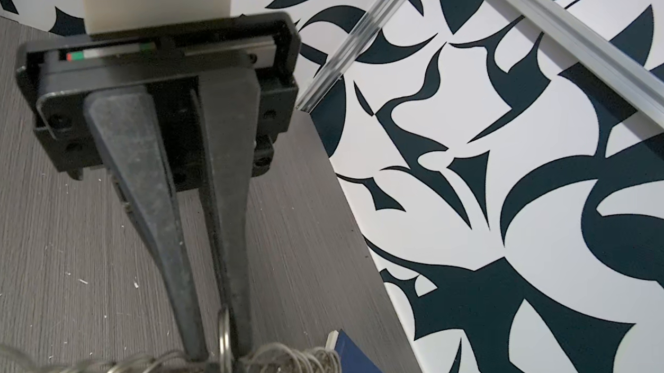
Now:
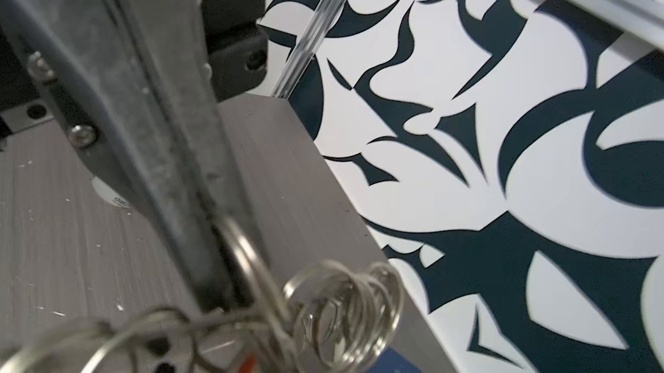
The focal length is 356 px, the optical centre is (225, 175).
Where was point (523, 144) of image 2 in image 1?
[528, 198]
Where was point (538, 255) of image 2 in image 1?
[525, 304]
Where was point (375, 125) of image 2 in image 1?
[391, 153]
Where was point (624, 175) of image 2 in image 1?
[616, 244]
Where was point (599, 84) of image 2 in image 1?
[607, 154]
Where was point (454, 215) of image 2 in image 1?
[453, 252]
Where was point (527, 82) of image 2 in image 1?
[540, 140]
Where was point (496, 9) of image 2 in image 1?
[522, 65]
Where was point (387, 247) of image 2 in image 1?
[385, 271]
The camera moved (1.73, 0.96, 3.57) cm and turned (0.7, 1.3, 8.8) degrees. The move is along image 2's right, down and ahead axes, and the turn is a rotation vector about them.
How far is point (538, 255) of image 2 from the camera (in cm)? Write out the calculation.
Same point in image 1: (525, 304)
Lens distortion: small, but non-square pixels can throw off triangulation
Depth by eye ≈ 45.8 cm
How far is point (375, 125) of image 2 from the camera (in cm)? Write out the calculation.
Same point in image 1: (391, 153)
Lens distortion: small
Without the rotation = (391, 153) rotated by (-0.7, -1.3, -8.8) degrees = (376, 133)
Parallax in y = 133 − 125 = 8 px, too small to triangulate
Depth by eye ≈ 66.8 cm
